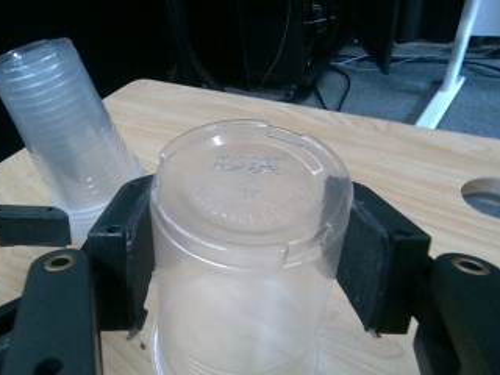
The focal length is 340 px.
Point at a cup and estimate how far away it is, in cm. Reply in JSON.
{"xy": [252, 188], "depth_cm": 8.5}
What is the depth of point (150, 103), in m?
0.54
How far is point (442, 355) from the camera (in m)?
0.06
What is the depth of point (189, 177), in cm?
8.8
